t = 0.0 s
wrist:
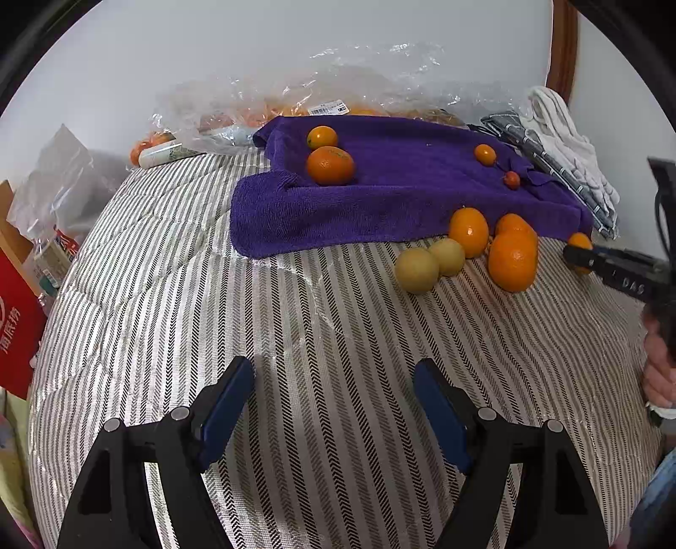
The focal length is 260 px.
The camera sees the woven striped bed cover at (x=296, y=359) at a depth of 0.123 meters.
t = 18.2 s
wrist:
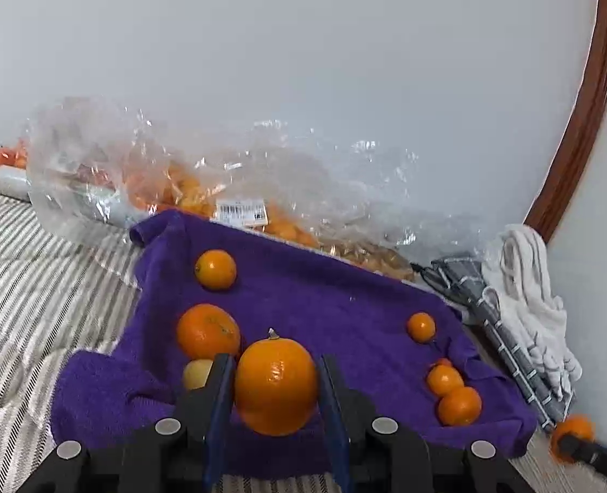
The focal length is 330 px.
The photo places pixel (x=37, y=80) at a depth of 0.299 meters.
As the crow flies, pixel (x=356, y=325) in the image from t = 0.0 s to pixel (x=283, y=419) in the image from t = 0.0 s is 0.061 meters.
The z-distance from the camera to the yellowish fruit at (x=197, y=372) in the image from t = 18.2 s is 0.166 meters.
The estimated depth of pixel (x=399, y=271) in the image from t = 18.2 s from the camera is 0.461 meters.
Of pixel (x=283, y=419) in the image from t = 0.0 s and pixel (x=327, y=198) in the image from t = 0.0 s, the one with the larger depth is pixel (x=327, y=198) in the image from t = 0.0 s.
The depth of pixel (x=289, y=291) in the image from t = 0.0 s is 0.149 meters.
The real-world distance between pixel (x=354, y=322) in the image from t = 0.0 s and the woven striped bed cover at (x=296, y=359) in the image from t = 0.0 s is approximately 0.036 meters.
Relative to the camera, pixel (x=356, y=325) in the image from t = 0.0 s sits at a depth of 0.136 meters.
